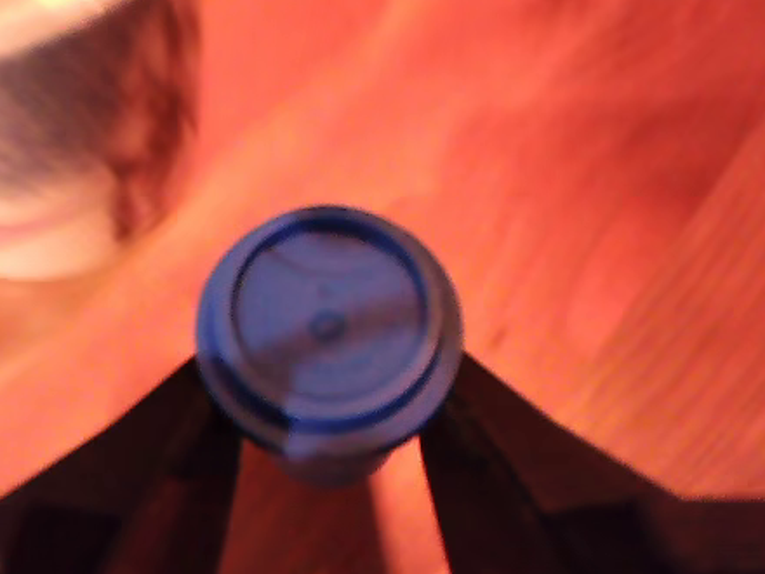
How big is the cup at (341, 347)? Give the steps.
True size ≈ 3.4 cm
Edges: (238, 244), (421, 427)
Apparent size = √((421 − 238)² + (427 − 244)²) = 259 px
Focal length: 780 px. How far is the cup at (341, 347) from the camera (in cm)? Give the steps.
Distance = focal length × true size ÷ apparent size = 780 × 3.4 ÷ 259 = 10.2 cm
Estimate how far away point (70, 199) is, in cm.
14.5
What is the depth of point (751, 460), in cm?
16.0
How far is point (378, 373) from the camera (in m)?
0.100
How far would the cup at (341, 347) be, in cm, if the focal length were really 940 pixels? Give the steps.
Distance = focal length × true size ÷ apparent size = 940 × 3.4 ÷ 259 = 12.3 cm
